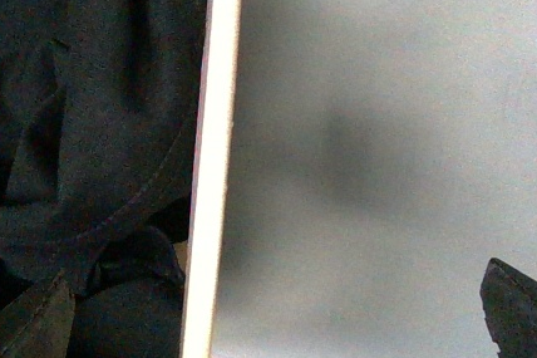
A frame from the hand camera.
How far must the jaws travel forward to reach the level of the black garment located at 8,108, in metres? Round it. 0.14 metres
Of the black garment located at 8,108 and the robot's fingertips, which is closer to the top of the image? the black garment located at 8,108
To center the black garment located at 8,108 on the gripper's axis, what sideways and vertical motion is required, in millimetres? left: 108 millimetres; down: 24 millimetres
